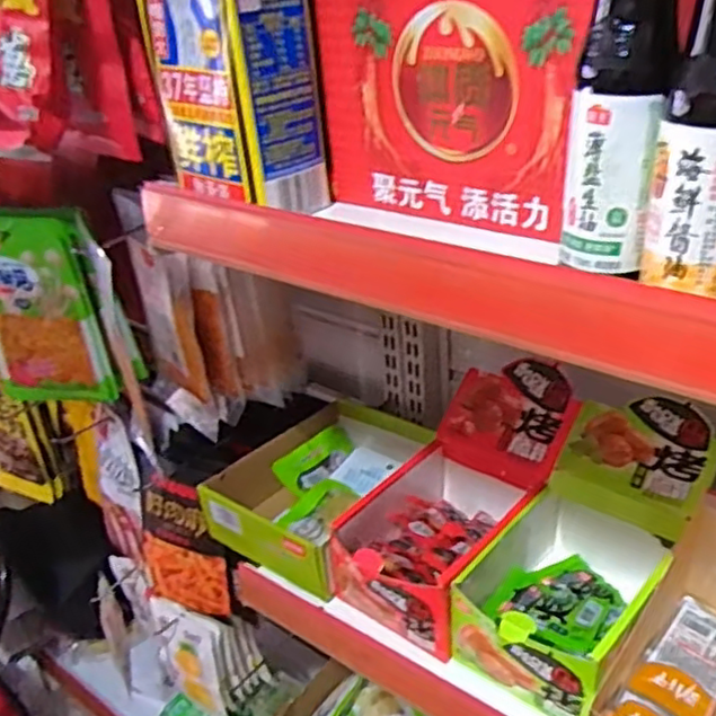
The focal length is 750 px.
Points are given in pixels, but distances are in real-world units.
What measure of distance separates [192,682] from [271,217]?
765 millimetres

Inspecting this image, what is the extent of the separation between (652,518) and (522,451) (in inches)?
5.08

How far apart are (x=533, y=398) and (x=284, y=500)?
0.297m

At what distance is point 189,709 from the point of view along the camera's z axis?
1.142 metres

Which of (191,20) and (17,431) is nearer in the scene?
(191,20)

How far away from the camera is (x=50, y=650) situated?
1.362m

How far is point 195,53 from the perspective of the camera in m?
0.477

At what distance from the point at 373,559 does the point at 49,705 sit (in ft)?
3.948

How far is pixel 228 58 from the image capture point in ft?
1.484

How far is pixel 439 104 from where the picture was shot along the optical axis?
44.8 cm

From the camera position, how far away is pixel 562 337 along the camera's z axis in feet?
1.701

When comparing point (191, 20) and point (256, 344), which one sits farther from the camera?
point (256, 344)

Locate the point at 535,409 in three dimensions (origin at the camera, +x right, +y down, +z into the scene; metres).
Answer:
(0.163, 0.048, 0.676)

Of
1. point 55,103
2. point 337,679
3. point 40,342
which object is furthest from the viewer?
point 337,679

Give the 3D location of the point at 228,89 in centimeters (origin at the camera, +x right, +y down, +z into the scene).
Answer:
(-7.6, -15.9, 46.7)

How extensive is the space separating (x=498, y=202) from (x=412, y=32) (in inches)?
4.23

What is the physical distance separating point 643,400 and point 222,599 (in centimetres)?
50.5

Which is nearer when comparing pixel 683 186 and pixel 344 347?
pixel 683 186

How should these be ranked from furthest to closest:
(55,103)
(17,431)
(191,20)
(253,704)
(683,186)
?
(17,431) > (253,704) > (55,103) > (191,20) > (683,186)

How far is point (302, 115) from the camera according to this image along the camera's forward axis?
1.591 ft

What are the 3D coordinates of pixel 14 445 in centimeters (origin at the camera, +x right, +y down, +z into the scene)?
(-50.6, 13.2, 113.9)

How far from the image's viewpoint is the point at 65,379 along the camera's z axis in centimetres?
81.0

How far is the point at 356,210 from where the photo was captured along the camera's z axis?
20.88 inches
